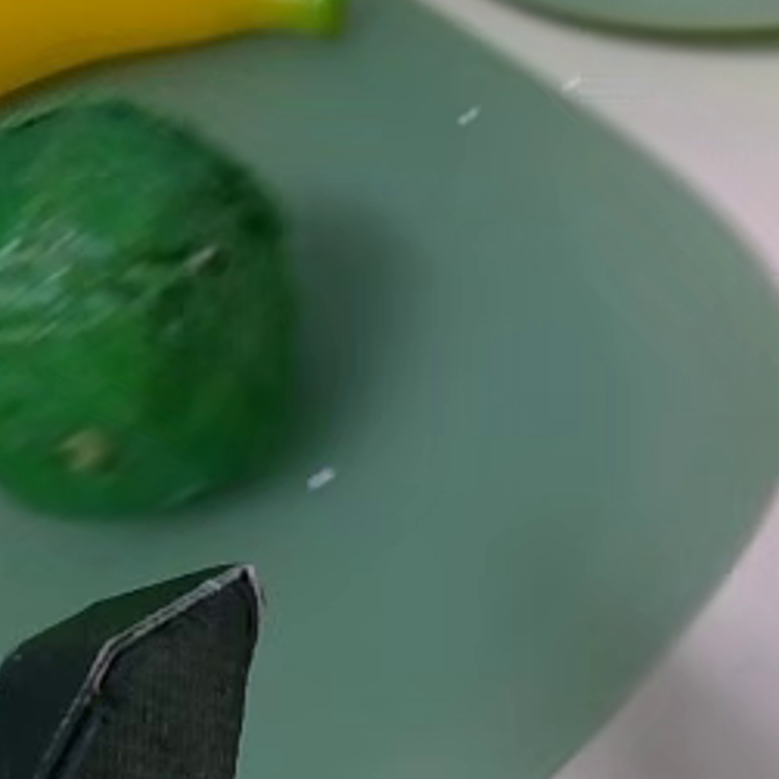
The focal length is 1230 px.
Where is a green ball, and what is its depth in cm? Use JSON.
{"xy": [88, 305], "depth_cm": 15.7}
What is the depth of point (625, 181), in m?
0.229
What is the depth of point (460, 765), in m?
0.169
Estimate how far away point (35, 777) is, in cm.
6.4
